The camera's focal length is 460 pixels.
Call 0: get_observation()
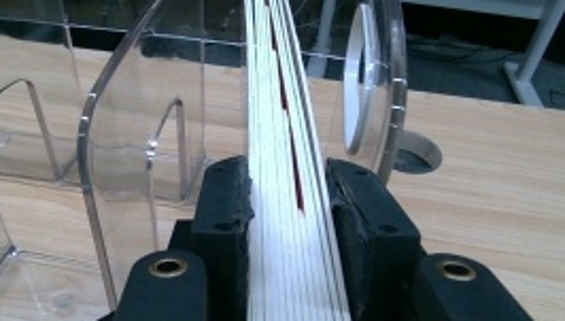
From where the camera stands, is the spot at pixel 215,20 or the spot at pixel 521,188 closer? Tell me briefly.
The spot at pixel 215,20 is nearer.
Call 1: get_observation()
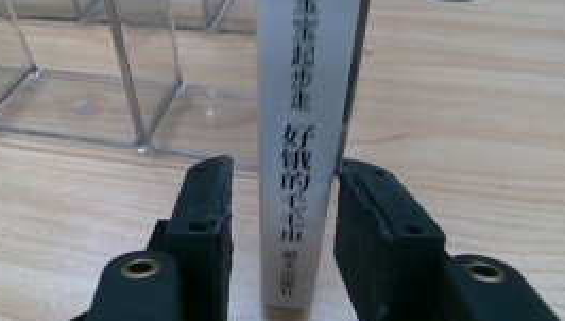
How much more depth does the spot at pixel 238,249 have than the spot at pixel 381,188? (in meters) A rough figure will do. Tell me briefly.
Just about 0.07 m.
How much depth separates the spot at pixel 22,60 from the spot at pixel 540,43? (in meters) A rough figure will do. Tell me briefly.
Roughly 0.04 m.
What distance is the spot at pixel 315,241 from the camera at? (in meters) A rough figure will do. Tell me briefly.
It's roughly 0.11 m from the lens.
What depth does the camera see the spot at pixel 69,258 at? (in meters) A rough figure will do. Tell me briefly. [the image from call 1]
I'd estimate 0.16 m.
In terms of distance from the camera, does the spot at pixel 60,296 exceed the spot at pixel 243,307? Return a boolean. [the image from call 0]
True
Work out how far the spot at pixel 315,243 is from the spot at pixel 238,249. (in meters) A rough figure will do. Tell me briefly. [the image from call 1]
Roughly 0.06 m in a straight line.
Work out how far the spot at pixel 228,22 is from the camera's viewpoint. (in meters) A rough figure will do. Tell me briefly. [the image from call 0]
Looks like 0.24 m.
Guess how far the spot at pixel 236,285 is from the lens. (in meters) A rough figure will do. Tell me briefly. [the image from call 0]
Roughly 0.08 m.
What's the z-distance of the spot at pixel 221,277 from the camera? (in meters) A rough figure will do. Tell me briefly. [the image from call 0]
The camera is 0.08 m from the spot at pixel 221,277.
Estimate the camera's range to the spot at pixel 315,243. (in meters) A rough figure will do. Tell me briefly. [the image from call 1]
It's about 0.11 m away.
